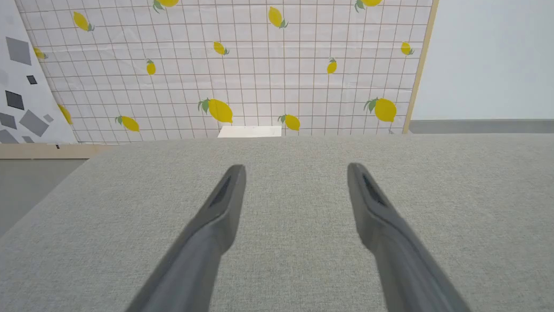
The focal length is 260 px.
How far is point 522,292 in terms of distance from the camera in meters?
0.18

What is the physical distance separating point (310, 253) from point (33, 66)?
3.373 feet

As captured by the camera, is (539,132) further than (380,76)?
Yes

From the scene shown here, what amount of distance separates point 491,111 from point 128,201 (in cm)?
126.7

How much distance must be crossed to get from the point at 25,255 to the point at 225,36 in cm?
66.8

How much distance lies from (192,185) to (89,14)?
0.72 m

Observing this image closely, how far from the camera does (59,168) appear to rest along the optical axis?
954 mm

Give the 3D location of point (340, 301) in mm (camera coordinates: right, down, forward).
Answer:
(46, 105, 188)

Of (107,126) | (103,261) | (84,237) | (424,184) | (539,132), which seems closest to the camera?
(103,261)

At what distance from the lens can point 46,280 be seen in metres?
0.22

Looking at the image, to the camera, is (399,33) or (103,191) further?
(399,33)

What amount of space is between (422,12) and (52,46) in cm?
106.6

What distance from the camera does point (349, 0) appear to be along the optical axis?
68.5 cm

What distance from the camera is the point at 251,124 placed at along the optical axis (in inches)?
35.08

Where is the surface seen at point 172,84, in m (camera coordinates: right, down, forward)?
(-0.327, -0.224, 0.823)

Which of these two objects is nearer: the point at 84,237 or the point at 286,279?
the point at 286,279

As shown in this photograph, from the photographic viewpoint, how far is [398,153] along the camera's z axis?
35.1 cm

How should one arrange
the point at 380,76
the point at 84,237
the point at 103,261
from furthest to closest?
the point at 380,76
the point at 84,237
the point at 103,261

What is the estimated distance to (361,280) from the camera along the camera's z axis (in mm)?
200

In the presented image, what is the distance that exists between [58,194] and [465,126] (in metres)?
1.27

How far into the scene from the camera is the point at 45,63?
791mm

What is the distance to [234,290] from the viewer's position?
7.84 inches

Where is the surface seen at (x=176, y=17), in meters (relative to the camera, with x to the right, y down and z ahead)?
(-0.278, -0.381, 0.720)
